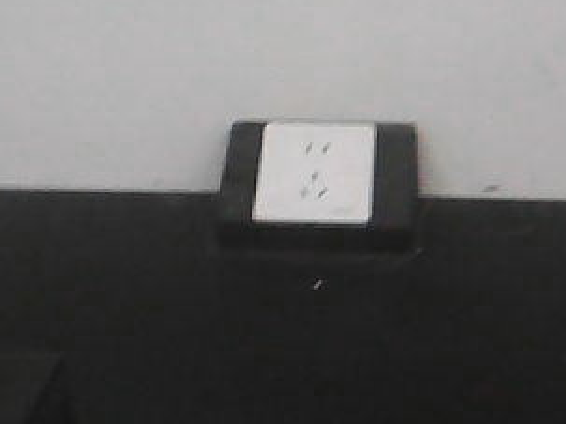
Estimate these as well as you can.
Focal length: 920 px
Q: Please tell me the depth of the point at x=322, y=198 as seen from the camera. Use cm. Round it. Answer in JSON.
A: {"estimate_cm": 67}
Q: Please tell me the depth of the point at x=58, y=42 as seen from the camera. Use cm. Round it. Answer in JSON.
A: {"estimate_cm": 73}
Q: Please tell me the depth of the point at x=482, y=129 as seen from the camera. Use cm. Round it. Answer in JSON.
A: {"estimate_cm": 70}
Q: Please tell me the depth of the point at x=127, y=206 as seen from the camera. Use cm. Round it. Answer in JSON.
A: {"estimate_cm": 76}
Q: Please tell me the depth of the point at x=206, y=127 as seen from the camera. Use cm. Round it. Answer in JSON.
A: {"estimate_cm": 75}
Q: Please tell me the depth of the point at x=256, y=264 as seen from the camera. Use cm. Round it. Answer in JSON.
A: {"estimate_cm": 67}
Q: Can you tell how far the point at x=283, y=361 is from the camera (cm)? Round it. Answer in JSON.
A: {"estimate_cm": 58}
